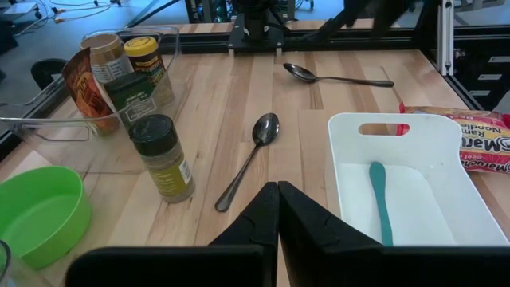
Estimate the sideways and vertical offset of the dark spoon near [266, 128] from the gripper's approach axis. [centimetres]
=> right 0.3 cm, then down 5.0 cm
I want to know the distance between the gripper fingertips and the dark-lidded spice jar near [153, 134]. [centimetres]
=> 18.2 cm
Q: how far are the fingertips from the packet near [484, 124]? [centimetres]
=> 34.0 cm
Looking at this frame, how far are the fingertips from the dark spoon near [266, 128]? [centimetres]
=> 27.2 cm
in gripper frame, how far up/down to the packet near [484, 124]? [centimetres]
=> down 2.7 cm
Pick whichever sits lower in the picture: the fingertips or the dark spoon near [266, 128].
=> the fingertips
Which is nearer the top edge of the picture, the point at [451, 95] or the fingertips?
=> the point at [451, 95]
